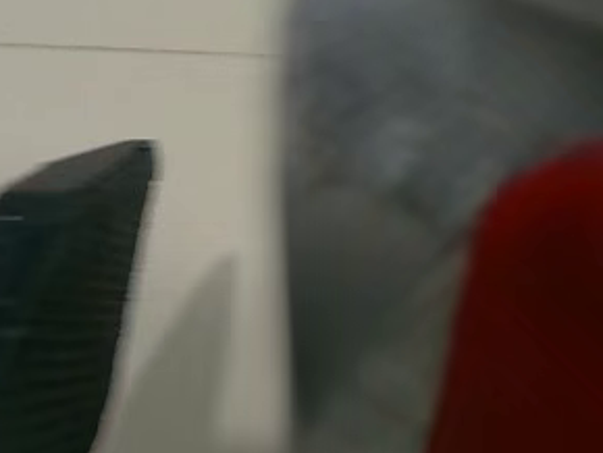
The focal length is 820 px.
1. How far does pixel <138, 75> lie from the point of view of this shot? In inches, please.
about 9.4 inches
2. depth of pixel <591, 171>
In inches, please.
about 2.2 inches
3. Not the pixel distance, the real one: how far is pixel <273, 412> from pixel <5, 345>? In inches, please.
about 3.3 inches
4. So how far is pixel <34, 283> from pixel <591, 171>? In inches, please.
about 1.7 inches
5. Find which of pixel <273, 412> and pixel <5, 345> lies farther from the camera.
pixel <273, 412>
